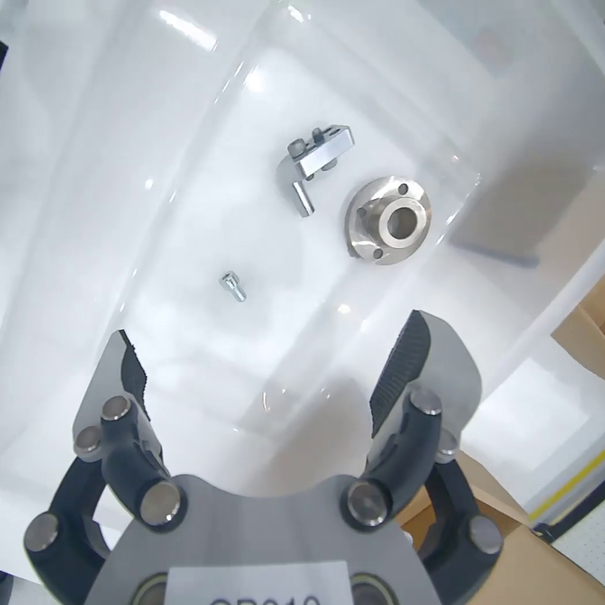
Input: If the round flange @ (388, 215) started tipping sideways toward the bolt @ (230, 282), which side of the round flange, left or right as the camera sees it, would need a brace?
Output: Left
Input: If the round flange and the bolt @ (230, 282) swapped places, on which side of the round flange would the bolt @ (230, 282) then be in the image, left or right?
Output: Right
